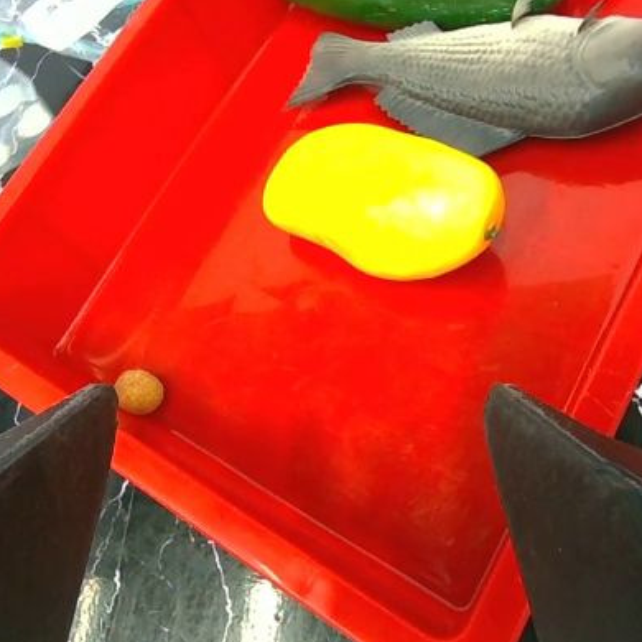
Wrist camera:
The answer for where the fruit located at [404, 204] is vertically in the image relative to the small brown ball is up.
The side of the image the fruit located at [404, 204] must move toward to reach the small brown ball is the left.
